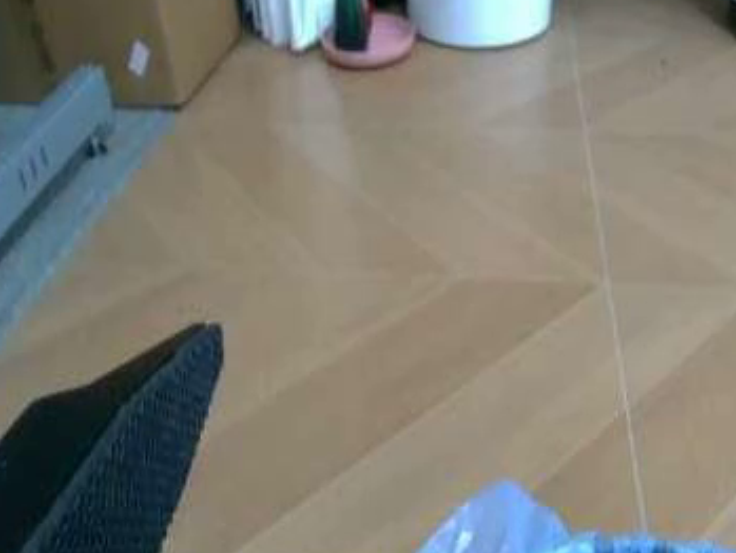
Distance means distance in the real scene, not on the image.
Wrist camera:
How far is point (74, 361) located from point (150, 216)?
281 mm
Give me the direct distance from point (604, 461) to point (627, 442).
37 mm
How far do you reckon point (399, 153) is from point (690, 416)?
641 mm
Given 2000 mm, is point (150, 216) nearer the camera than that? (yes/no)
Yes
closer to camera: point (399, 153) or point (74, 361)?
Point (74, 361)
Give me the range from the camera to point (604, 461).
697 mm
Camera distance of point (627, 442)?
712 mm
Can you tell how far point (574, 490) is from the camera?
675 mm
